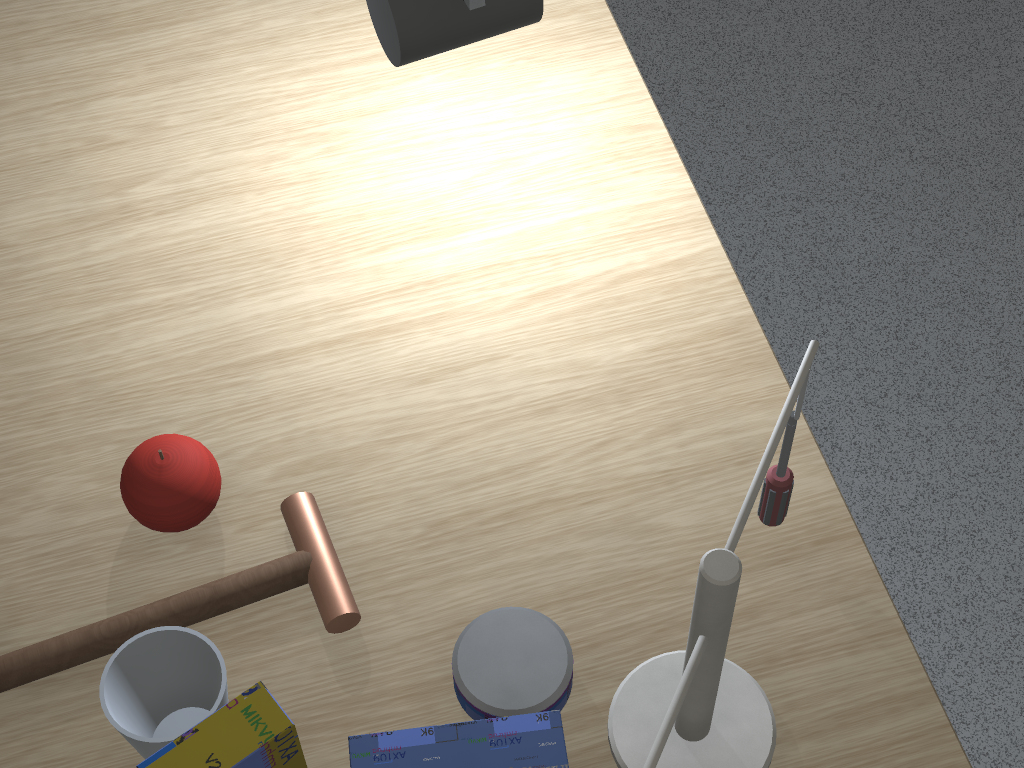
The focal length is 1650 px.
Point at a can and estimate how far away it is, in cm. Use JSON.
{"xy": [512, 664], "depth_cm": 114.8}
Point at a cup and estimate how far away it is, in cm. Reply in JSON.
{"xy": [162, 686], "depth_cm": 113.9}
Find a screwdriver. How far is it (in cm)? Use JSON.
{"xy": [778, 483], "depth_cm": 116.2}
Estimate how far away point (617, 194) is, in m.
1.445
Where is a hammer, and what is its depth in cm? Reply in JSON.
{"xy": [206, 601], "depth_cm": 119.2}
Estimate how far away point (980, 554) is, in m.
2.297
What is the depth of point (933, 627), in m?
2.233
